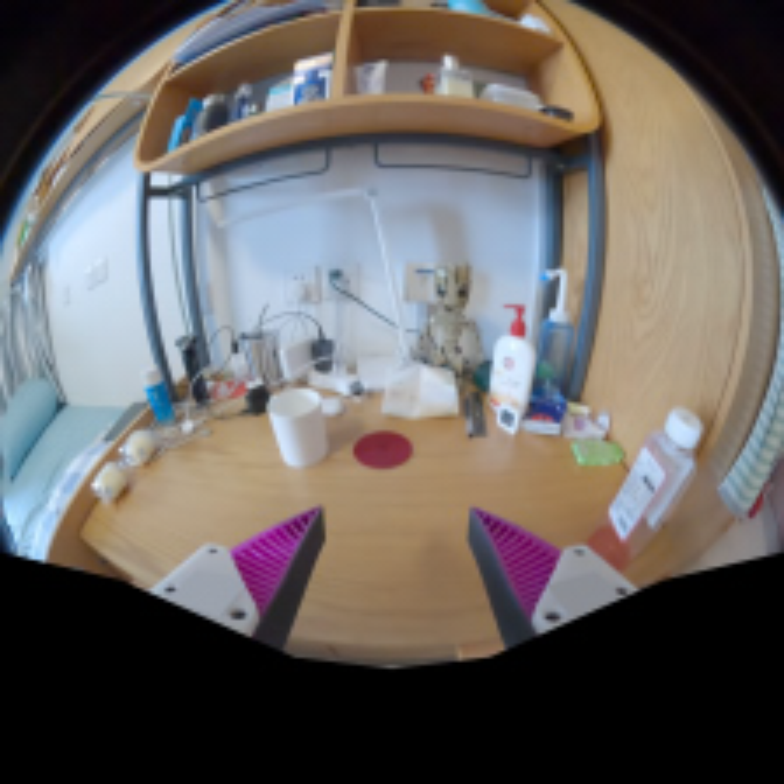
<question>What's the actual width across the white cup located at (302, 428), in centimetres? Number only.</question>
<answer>6.6</answer>
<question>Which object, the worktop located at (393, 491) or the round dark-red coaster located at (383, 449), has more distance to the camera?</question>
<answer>round dark-red coaster</answer>
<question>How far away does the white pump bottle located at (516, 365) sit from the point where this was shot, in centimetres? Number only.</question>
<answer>46.0</answer>
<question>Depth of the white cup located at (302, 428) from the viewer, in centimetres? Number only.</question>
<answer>38.3</answer>
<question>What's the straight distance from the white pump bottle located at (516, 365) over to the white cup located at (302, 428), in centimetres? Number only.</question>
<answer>33.4</answer>
